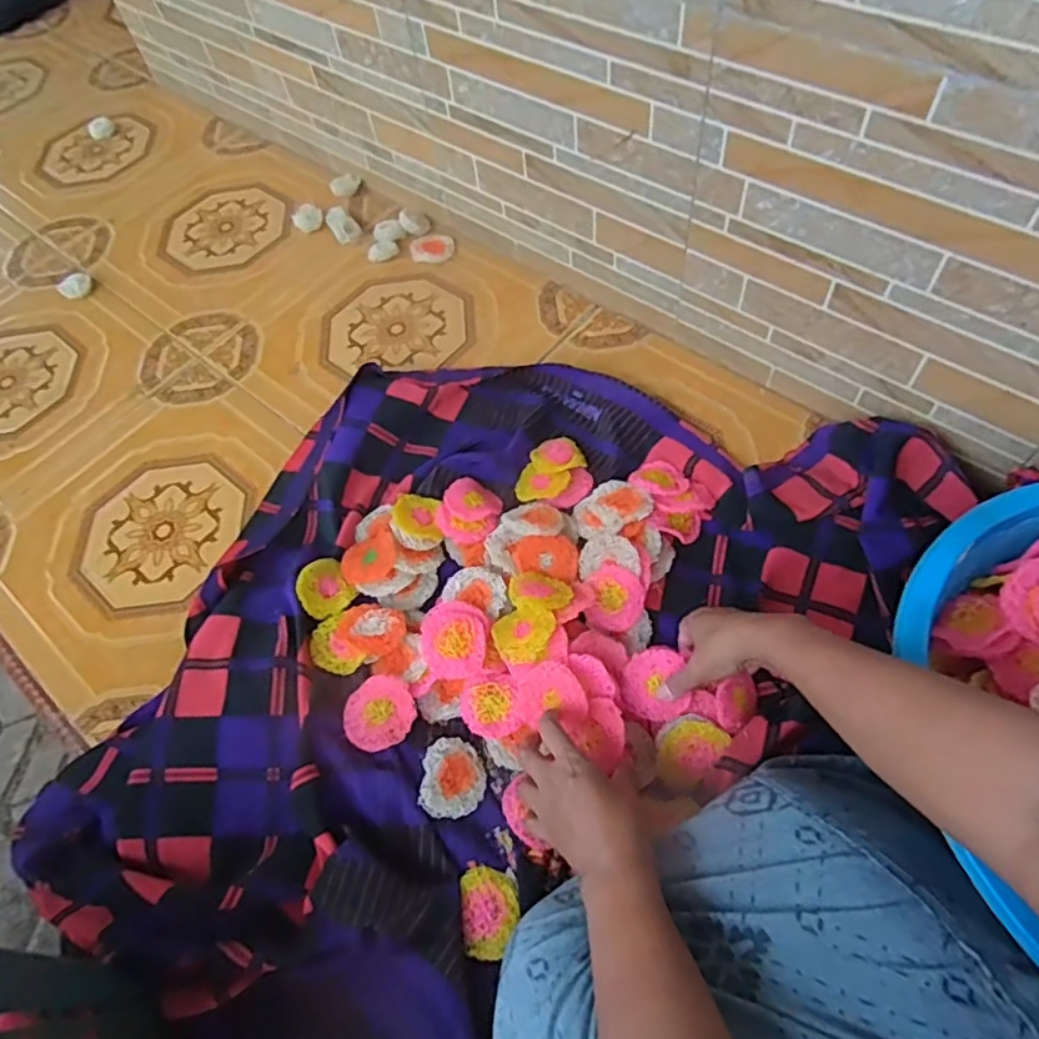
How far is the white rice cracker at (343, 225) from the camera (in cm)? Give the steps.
Edge pixels: (328, 209), (356, 242)
Real size ~ 6.5 cm
Size in the image = sqrt((356 - 328)**2 + (242 - 209)**2) = 43 px
Focal length ~ 700 px
Depth = focal length * real size / size in the image = 700 * 6.5 / 43 = 105.8 cm
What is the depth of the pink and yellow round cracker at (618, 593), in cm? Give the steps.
Edge pixels: (614, 563), (614, 633)
Real size ~ 7.2 cm
Size in the image = 633 - 563 = 70 px
Depth = focal length * real size / size in the image = 700 * 7.2 / 70 = 72.0 cm
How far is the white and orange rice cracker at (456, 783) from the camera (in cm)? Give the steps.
Edge pixels: (452, 737), (452, 819)
Real size ~ 7.7 cm
Size in the image = 819 - 737 = 82 px
Depth = focal length * real size / size in the image = 700 * 7.7 / 82 = 65.7 cm
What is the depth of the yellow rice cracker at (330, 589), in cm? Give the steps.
Edge pixels: (308, 564), (338, 615)
Real size ~ 6.3 cm
Size in the image = sqrt((338 - 308)**2 + (615 - 564)**2) = 59 px
Depth = focal length * real size / size in the image = 700 * 6.3 / 59 = 74.7 cm
